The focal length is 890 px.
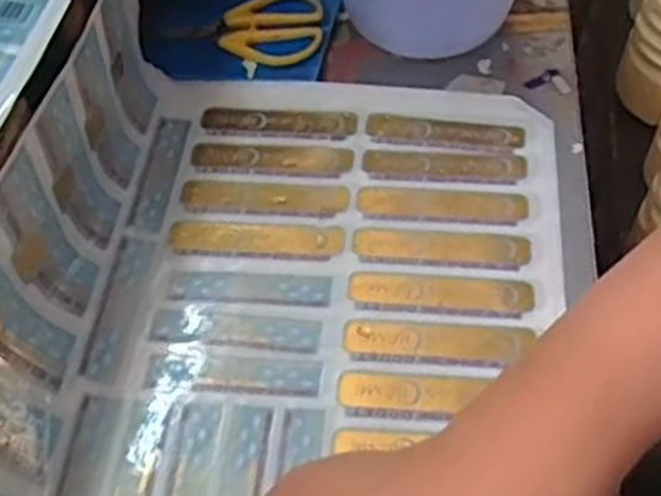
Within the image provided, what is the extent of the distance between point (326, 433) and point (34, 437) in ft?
0.42

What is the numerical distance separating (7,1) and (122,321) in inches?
6.34

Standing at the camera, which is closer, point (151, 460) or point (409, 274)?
point (151, 460)

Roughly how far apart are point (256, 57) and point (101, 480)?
0.886 feet

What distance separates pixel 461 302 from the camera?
45.1 cm

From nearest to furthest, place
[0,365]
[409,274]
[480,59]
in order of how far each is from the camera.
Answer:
[0,365]
[409,274]
[480,59]

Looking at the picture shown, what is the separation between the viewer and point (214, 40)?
557 millimetres

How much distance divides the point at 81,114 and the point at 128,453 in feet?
0.54

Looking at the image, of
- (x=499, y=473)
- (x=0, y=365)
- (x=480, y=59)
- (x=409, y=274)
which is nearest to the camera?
(x=499, y=473)

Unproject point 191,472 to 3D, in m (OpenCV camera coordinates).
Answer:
(-0.061, 0.099, 0.407)

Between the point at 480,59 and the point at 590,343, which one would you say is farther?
the point at 480,59

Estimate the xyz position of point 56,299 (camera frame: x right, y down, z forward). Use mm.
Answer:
(-131, 24, 436)

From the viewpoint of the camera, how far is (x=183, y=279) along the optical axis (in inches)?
18.45

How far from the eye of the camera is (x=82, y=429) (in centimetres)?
41.8

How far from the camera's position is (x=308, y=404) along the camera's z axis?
42.4cm

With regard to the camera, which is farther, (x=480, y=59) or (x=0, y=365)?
(x=480, y=59)

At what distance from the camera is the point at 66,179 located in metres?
0.44

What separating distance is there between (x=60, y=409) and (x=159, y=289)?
0.08 metres

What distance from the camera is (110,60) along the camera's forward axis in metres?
0.47

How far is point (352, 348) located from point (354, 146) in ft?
0.43

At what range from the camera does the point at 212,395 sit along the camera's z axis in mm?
428

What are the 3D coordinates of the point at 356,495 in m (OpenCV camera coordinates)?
(0.009, 0.086, 0.317)

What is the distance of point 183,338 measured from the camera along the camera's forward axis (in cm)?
44.9
